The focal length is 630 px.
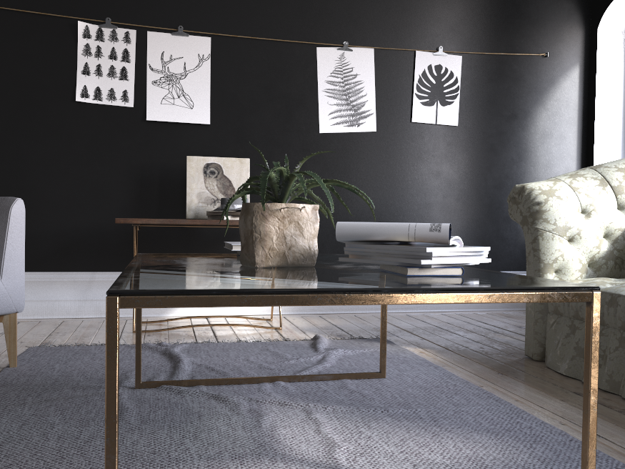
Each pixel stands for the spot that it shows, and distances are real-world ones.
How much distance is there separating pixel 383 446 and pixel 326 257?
0.84m

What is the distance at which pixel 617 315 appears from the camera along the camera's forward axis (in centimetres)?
271

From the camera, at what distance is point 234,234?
15.7ft

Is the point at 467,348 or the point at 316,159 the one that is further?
the point at 316,159

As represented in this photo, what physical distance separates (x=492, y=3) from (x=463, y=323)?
2663 millimetres

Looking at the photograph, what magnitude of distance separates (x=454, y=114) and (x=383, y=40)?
0.82 m

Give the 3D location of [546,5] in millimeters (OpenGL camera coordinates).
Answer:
(1970, 1930, -5351)

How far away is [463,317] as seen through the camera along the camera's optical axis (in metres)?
4.87

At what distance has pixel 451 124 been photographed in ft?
16.9

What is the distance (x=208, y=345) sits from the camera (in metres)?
3.55

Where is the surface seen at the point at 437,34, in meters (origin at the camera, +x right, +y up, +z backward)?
(1.01, 1.61, -5.13)

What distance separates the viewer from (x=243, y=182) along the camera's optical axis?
4493 millimetres

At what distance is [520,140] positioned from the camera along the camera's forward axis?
532 cm

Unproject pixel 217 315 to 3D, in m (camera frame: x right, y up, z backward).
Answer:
(-0.66, -0.57, -4.43)

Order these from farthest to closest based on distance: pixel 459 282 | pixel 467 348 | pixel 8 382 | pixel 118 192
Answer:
pixel 118 192, pixel 467 348, pixel 8 382, pixel 459 282

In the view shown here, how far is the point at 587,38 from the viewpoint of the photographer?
5.45 m

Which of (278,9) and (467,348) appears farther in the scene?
(278,9)

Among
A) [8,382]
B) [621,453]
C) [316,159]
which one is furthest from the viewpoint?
[316,159]

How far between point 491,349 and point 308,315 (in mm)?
1623

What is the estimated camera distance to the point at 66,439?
1997 mm

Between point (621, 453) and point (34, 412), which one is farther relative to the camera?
point (34, 412)

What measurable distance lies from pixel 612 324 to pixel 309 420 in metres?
1.45

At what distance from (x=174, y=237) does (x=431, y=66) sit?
244cm
